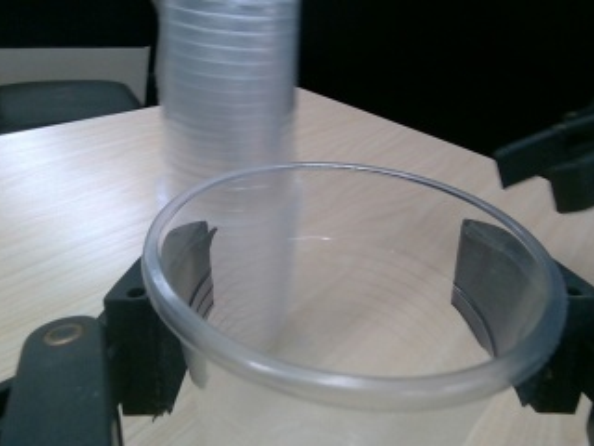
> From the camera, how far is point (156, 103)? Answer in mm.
That's 1179 millimetres.
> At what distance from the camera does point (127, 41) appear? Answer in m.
The camera is 1.003 metres from point (127, 41).
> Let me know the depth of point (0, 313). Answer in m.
0.230 metres from the camera.
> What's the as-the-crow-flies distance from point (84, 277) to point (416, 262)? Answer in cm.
It comes to 21.7 centimetres.
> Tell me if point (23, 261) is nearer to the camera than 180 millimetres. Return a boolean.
False
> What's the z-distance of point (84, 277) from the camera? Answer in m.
Roughly 0.261 metres.
